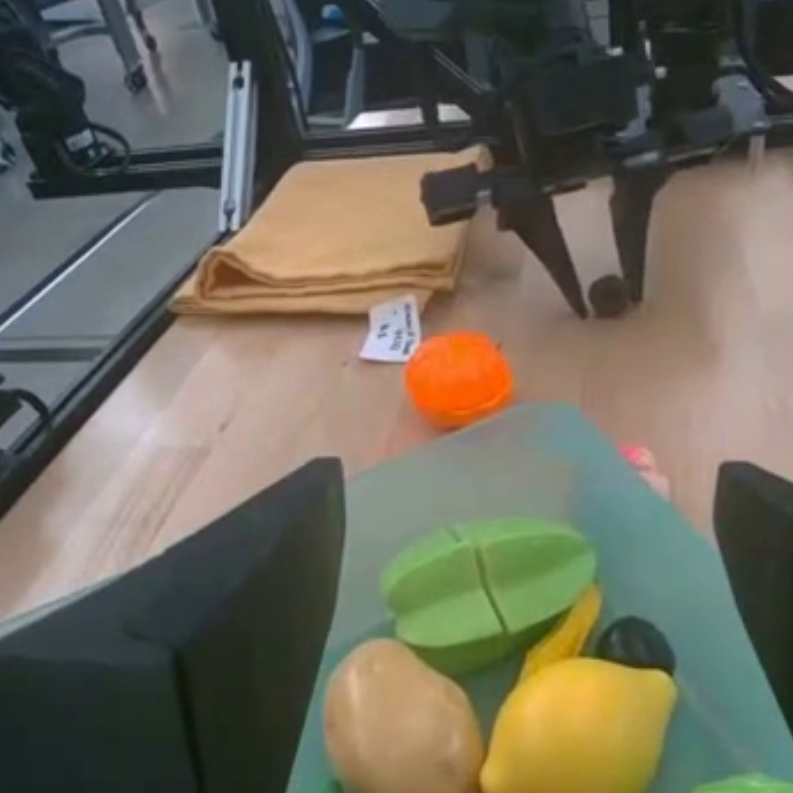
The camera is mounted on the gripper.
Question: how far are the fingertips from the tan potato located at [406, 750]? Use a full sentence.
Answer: Measured at the fingertips, my distance to the tan potato located at [406, 750] is 13.4 centimeters.

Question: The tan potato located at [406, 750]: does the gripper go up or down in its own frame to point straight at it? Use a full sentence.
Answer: In gripper coordinates, the vertical direction toward the tan potato located at [406, 750] is down.

